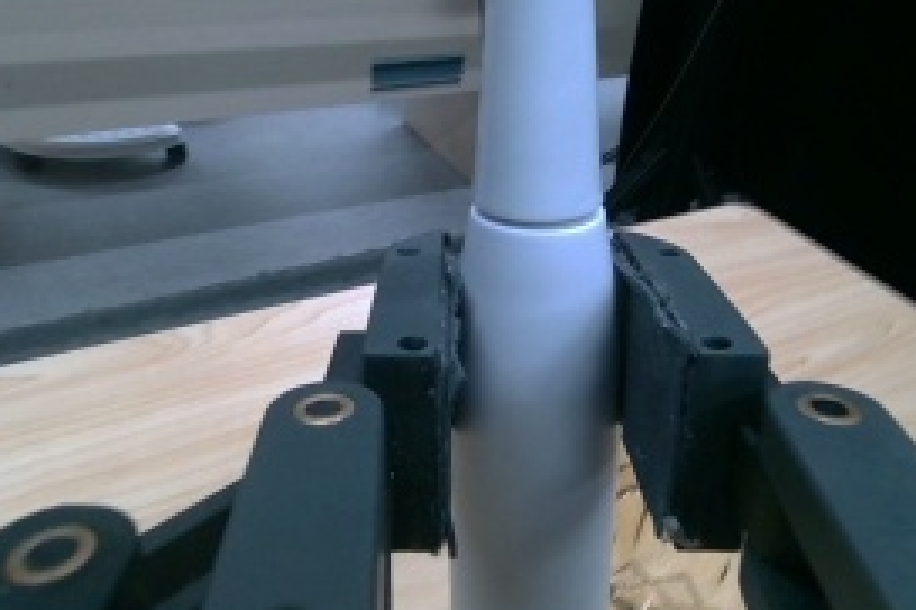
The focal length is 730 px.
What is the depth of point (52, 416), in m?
0.382
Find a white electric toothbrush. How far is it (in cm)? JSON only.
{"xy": [537, 466], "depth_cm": 9.4}
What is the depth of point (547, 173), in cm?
8.7
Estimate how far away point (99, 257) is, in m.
1.454
